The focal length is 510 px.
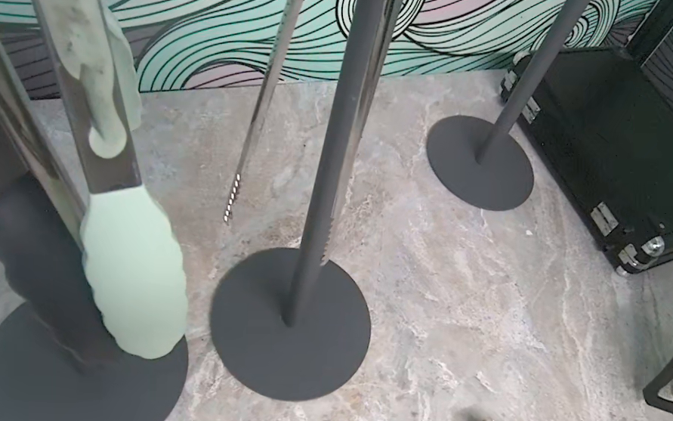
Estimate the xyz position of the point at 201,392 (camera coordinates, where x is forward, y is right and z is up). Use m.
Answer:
(0.401, -0.106, -0.138)

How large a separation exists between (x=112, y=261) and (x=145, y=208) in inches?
0.90

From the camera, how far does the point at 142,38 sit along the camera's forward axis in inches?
22.10

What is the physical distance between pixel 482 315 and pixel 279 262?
0.209 meters

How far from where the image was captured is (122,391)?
0.389 metres

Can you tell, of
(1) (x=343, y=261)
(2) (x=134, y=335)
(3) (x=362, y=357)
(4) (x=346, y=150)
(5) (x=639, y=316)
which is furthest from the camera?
(5) (x=639, y=316)

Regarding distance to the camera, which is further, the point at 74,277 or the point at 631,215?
the point at 631,215

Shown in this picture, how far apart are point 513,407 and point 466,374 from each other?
0.052 meters

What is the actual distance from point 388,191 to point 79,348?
0.396 m

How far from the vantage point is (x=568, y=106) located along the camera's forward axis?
634 millimetres

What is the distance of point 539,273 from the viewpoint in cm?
54.4

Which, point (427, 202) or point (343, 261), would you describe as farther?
point (427, 202)

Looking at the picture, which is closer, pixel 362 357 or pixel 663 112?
pixel 362 357

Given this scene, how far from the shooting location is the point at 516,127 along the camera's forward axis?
682 millimetres

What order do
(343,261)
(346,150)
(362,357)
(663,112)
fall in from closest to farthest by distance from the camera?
(346,150), (362,357), (343,261), (663,112)

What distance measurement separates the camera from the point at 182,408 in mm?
391

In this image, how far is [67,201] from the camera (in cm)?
18.2

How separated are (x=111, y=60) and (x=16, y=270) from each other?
0.262ft

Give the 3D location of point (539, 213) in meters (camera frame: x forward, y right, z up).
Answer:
(0.599, 0.247, -0.006)

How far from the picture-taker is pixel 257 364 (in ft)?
1.385

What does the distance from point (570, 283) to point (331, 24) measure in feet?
1.285

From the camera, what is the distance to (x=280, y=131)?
23.05 inches

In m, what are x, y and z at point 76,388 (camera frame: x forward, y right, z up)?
(0.384, -0.191, -0.126)
